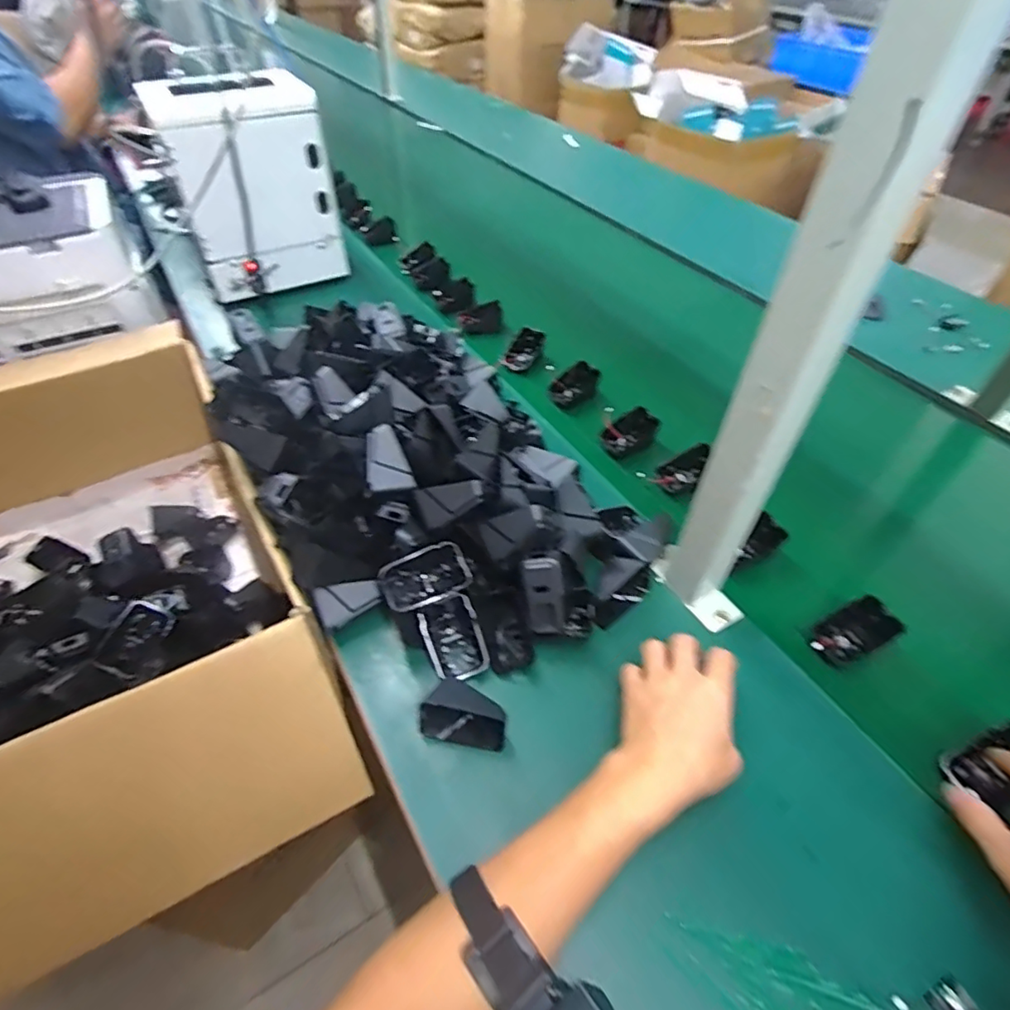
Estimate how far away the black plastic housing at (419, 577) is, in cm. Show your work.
Edges: (381, 594), (467, 561)
Actual span ≈ 8.3 cm
Apparent span = sqrt((467 - 381)^2 + (594 - 561)^2) = 92 px
Focal length ≈ 560 px
Distance from the camera = focal length * actual span / apparent span = 560 * 8.3 / 92 = 50.5 cm
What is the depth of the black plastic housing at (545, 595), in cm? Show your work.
Edges: (538, 556), (550, 635)
Actual span ≈ 7.2 cm
Apparent span = sqrt((550 - 538)^2 + (635 - 556)^2) = 80 px
Distance from the camera = focal length * actual span / apparent span = 560 * 7.2 / 80 = 50.4 cm
